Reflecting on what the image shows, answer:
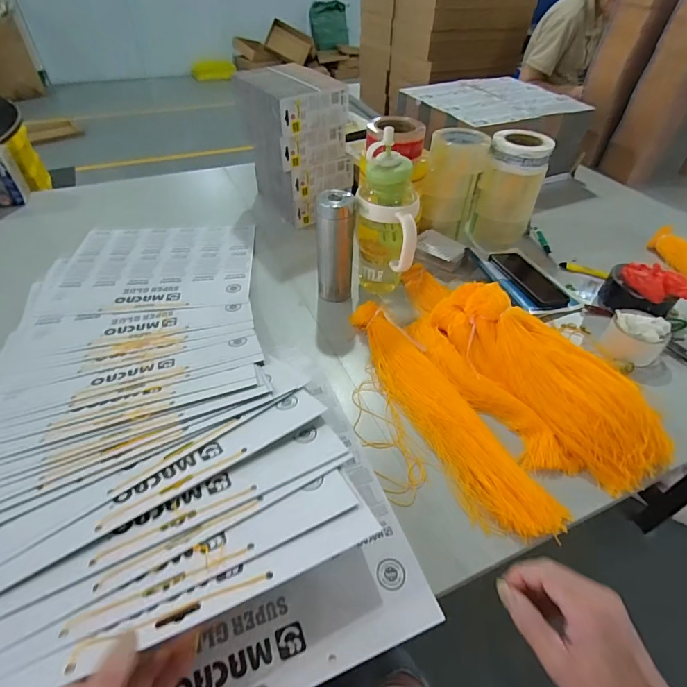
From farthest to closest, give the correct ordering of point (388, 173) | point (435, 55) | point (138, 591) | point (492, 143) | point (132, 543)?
point (435, 55) > point (492, 143) > point (388, 173) > point (132, 543) > point (138, 591)

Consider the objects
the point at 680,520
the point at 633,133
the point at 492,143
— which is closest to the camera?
the point at 492,143

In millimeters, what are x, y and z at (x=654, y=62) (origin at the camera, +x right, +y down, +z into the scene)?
(756, -682, 1018)

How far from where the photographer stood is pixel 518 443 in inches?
22.38

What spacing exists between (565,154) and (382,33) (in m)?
1.180

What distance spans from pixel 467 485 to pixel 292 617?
0.825 ft

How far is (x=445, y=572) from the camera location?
447mm

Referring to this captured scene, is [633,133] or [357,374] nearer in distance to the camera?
[357,374]

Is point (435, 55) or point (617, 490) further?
point (435, 55)

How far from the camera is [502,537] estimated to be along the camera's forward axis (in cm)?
47.6

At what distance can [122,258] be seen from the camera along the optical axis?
2.759ft

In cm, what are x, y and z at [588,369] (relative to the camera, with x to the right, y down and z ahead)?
(33.2, 3.5, 56.9)

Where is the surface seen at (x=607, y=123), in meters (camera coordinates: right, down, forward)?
(0.718, -0.599, 1.139)

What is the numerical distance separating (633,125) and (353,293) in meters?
0.938

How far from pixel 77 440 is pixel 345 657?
1.213 ft

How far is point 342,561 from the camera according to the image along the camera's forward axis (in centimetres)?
41.6

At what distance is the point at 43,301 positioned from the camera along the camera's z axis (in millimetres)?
729

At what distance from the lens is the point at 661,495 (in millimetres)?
1134

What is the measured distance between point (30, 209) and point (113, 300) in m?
0.450

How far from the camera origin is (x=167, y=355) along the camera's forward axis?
0.630 meters

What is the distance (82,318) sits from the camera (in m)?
0.698

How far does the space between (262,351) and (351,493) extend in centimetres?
27.0

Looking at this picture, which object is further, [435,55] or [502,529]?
[435,55]
